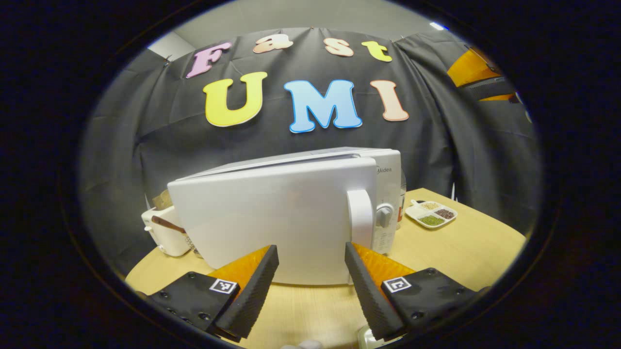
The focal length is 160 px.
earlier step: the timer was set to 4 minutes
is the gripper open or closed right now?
it's open
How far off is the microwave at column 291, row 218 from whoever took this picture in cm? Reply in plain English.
The distance from the camera to the microwave at column 291, row 218 is 19.2 cm.
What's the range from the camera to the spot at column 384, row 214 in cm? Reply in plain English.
In this image, the depth of the spot at column 384, row 214 is roughly 25.7 cm.
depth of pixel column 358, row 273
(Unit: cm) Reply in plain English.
The photo places pixel column 358, row 273 at a depth of 9.0 cm.
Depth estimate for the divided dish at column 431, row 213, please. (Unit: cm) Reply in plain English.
The distance between the camera and the divided dish at column 431, row 213 comes out to 42.8 cm.
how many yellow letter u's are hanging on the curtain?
there's one yellow u.
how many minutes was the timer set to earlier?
it was set to 4 minutes.
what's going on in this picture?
a fisheye view shows a two-fingered gripper in front of a white microwave on a light wooden table, with colourful letters on a black curtain behind it.
